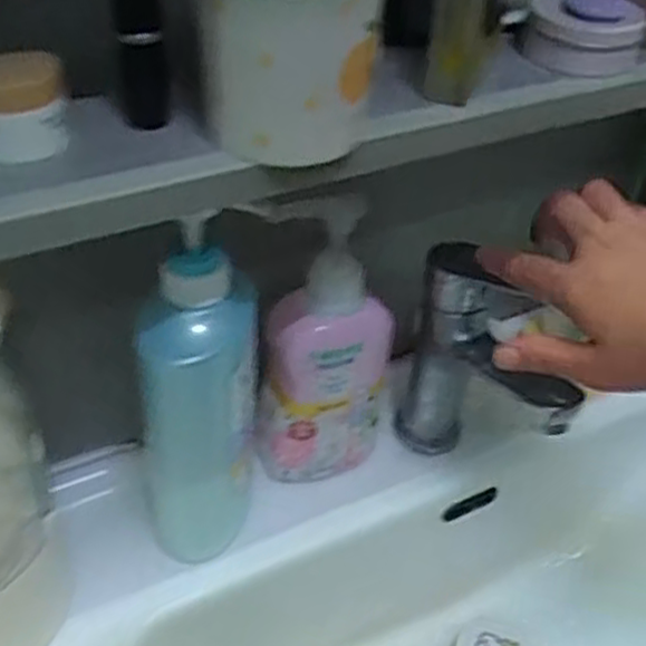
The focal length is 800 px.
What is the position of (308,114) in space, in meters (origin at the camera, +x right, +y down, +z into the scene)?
(-0.006, -0.082, 0.317)

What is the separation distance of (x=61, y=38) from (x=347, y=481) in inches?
14.69

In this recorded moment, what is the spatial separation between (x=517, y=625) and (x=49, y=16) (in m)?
0.58

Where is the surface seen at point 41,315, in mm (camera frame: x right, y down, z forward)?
(-196, -5, 555)

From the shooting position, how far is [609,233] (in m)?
0.43

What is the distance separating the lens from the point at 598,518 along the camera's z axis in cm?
67.6

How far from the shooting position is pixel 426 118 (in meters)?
0.37

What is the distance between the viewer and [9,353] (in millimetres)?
572

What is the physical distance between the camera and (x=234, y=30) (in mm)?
299

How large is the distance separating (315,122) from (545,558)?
0.50 meters

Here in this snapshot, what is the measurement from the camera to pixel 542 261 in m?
0.45

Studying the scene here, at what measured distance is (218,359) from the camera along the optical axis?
1.396ft

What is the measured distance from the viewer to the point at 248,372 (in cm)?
47.4

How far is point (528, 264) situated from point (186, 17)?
9.35 inches

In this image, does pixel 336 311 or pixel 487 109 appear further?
pixel 336 311

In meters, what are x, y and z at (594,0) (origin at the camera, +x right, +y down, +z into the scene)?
(0.137, -0.163, 0.412)

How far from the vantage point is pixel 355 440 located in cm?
57.7

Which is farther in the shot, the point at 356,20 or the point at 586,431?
the point at 586,431

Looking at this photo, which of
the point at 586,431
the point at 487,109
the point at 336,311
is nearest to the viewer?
the point at 487,109

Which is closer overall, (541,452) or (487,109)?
(487,109)

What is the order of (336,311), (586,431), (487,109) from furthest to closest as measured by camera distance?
(586,431), (336,311), (487,109)

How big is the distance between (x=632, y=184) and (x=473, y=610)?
38.2 centimetres

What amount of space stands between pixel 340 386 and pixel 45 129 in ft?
0.90
